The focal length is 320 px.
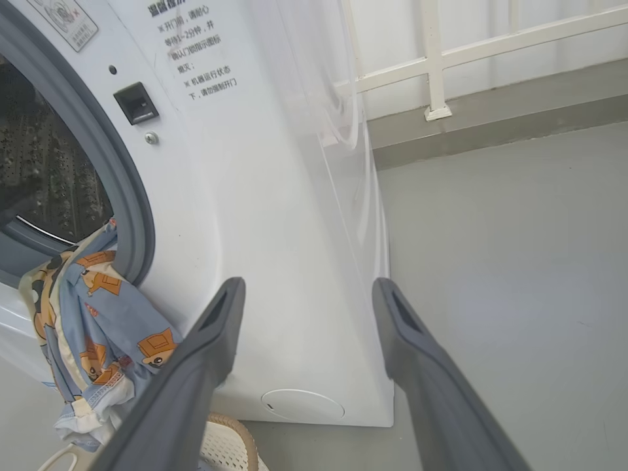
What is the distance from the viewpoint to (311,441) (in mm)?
409

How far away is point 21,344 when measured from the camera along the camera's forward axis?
387 millimetres

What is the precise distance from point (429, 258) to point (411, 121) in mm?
457

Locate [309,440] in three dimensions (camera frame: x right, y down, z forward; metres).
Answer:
(-0.006, 0.263, 0.411)

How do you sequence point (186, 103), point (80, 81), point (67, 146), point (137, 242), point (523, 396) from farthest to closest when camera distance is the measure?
point (67, 146)
point (523, 396)
point (137, 242)
point (80, 81)
point (186, 103)

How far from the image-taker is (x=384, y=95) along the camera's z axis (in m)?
0.89

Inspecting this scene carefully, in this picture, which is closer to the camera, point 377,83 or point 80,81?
point 80,81

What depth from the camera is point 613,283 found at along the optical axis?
0.45 meters

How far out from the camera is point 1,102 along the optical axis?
0.44 m

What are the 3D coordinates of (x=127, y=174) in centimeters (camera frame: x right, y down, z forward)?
(-12.8, -4.2, 21.5)

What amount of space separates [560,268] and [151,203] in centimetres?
55.7

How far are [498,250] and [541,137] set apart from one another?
0.39 meters

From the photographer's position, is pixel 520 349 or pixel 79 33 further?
pixel 520 349

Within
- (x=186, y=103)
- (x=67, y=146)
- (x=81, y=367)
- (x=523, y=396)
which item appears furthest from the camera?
(x=67, y=146)

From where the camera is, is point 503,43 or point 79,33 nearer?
point 79,33

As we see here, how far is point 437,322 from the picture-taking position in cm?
48.9

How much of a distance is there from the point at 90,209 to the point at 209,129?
514 mm

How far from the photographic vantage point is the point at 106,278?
0.28 meters

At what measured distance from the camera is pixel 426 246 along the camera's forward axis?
2.007 feet

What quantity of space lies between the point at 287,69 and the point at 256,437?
17.80 inches

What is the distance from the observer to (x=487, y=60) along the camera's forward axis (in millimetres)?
859

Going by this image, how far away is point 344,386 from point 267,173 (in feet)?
0.79

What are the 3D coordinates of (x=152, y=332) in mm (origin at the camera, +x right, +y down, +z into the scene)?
(-152, 92, 295)
